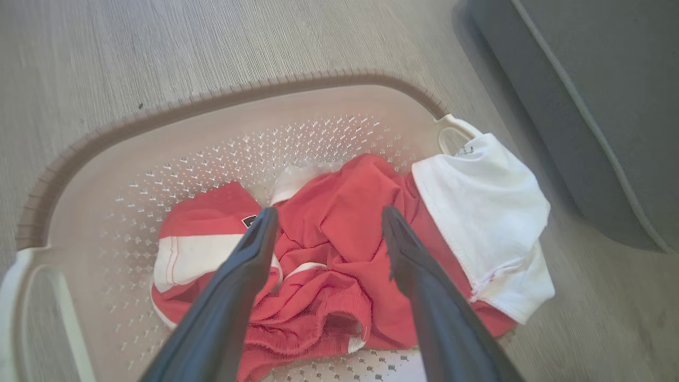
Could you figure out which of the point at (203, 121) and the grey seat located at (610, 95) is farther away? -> Looks like the grey seat located at (610, 95).
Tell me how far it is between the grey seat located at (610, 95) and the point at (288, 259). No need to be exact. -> Approximately 44 centimetres.
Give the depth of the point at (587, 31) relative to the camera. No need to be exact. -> Approximately 31 centimetres.
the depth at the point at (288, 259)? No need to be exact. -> Depth: 24 centimetres.
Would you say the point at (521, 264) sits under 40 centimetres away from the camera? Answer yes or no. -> yes
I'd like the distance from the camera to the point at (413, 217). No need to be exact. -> 22 centimetres, roughly.
